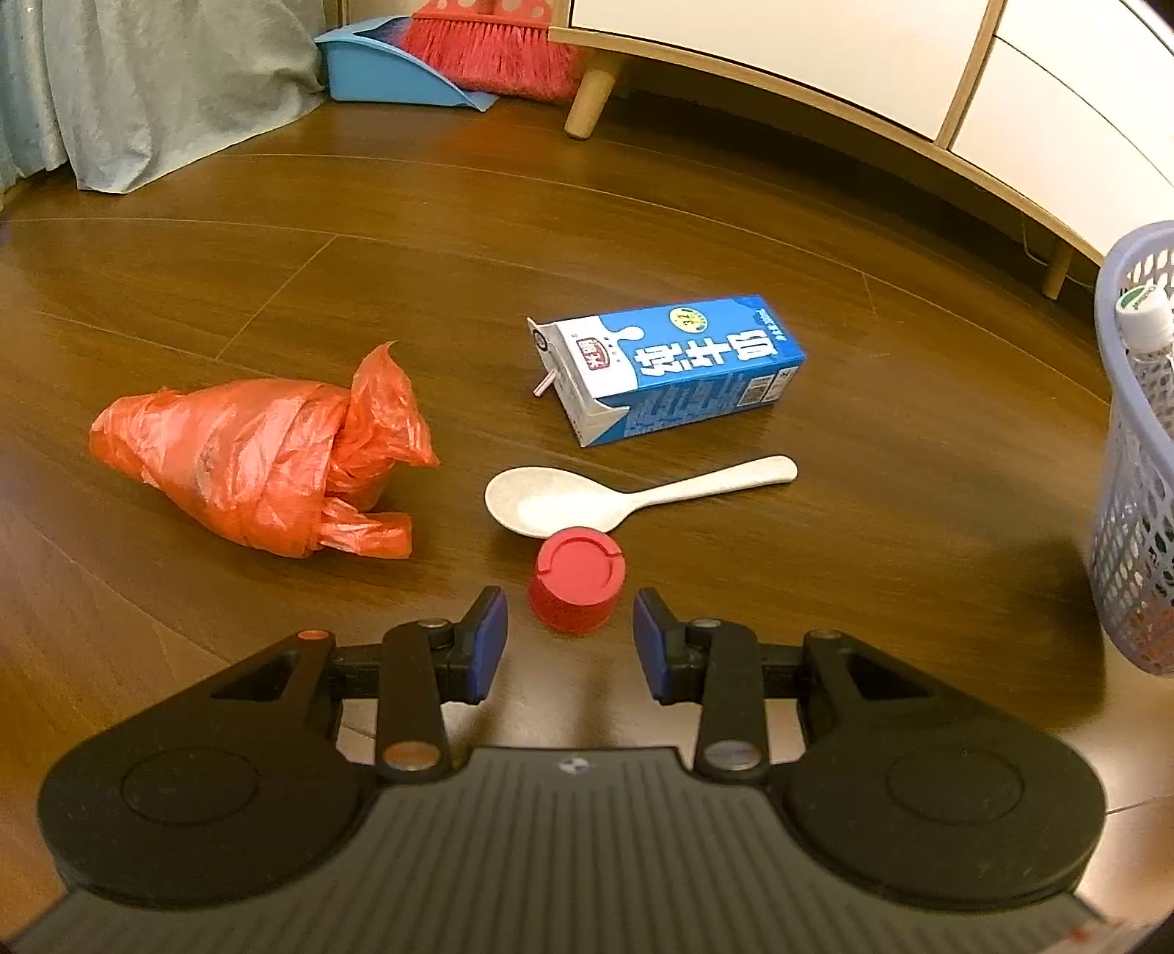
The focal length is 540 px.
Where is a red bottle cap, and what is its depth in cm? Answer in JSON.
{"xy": [577, 584], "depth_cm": 18.7}
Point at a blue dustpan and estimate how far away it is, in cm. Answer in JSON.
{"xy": [368, 67], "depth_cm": 49.6}
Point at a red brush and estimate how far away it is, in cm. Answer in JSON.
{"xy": [486, 44], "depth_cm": 52.6}
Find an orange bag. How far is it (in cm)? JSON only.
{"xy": [279, 465], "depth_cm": 16.9}
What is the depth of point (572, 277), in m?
0.336
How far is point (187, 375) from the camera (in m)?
0.253
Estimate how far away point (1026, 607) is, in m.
0.224
